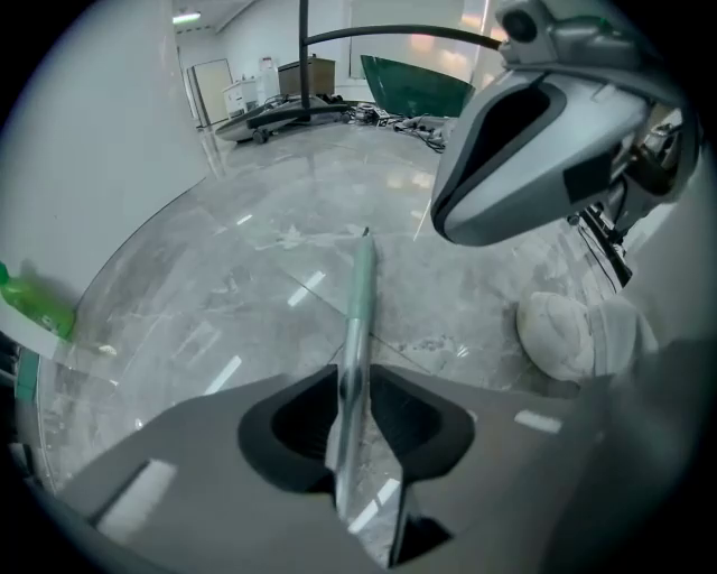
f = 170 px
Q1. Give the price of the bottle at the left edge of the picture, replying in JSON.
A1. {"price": null, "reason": "can't tell from the photo"}

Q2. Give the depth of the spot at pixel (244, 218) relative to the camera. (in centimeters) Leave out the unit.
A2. 22.1

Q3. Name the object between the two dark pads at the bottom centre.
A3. A slim pen-like object

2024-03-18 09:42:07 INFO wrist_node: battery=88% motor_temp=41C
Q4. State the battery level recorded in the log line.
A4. The battery level is 88%.

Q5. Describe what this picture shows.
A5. A gripper with dark finger pads holds a slim silver and pale green pen-like object above a shiny grey surface, with another gripper-like device at the upper right and a cluttered room behind.

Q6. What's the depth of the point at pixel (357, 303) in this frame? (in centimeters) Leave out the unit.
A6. 14.1

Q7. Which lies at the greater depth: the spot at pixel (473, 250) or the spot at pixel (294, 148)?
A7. spot at pixel (294, 148)

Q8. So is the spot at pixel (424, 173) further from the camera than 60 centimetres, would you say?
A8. no

